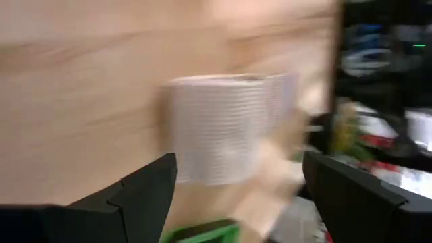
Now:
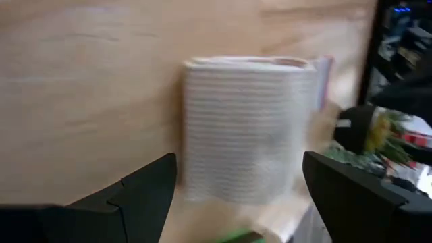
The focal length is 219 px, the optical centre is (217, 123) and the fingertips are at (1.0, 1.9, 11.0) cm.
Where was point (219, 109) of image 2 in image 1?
[196, 114]
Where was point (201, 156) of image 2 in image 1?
[183, 149]
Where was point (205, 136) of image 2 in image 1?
[186, 134]
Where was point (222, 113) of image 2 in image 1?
[199, 117]
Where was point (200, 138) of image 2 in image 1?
[182, 136]
